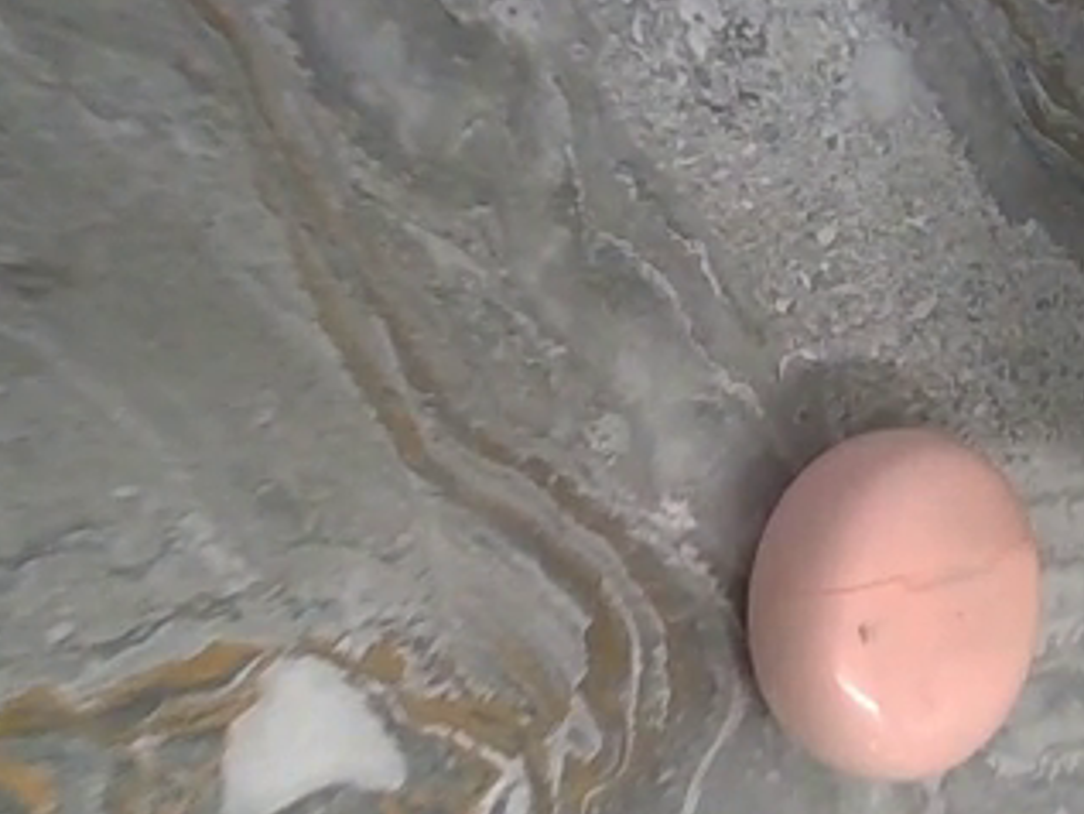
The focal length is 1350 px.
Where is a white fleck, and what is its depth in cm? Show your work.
Position in the image: (309, 737)
Edges: (223, 752), (373, 718)
Size in pixels = sqrt((373 - 223)**2 + (752 - 718)**2) = 154 px
Real size ~ 1.7 cm
Distance from the camera = focal length * real size / size in pixels = 1350 * 1.7 / 154 = 14.9 cm
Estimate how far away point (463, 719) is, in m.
0.164
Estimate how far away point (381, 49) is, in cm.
15.4
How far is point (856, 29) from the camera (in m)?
0.200
